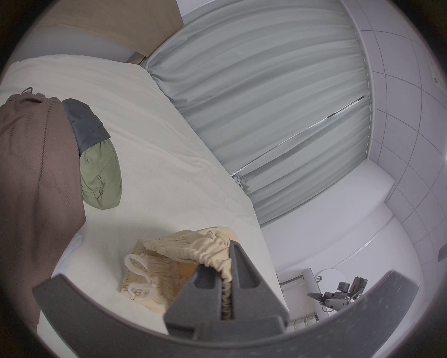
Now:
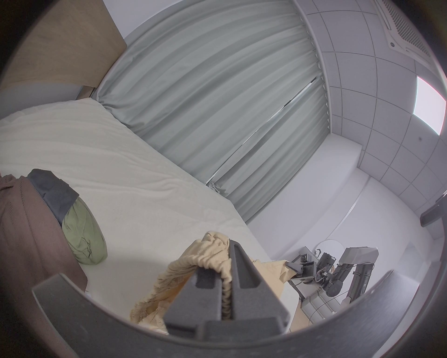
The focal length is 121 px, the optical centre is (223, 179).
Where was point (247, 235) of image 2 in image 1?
[259, 237]
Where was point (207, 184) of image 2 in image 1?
[232, 176]
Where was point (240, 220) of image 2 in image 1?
[255, 221]
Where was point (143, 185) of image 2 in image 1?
[175, 153]
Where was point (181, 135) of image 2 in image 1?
[220, 121]
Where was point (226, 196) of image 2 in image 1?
[248, 193]
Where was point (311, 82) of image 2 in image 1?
[358, 100]
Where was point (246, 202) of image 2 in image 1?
[265, 206]
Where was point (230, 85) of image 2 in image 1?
[279, 82]
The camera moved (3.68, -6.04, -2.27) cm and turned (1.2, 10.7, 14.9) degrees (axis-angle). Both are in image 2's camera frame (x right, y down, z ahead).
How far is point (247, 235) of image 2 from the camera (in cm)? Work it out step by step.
Match in image 1: (259, 237)
Lens distortion: too large to triangulate
Depth by eye ≈ 111.3 cm
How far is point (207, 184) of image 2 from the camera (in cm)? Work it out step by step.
Match in image 1: (232, 176)
Lens distortion: small
With the camera's turn undone = (232, 176) rotated by (-1.2, -10.7, -14.9) degrees = (209, 179)
Parallax in y = 179 − 184 = -5 px, too small to triangulate
Depth by eye ≈ 149.4 cm
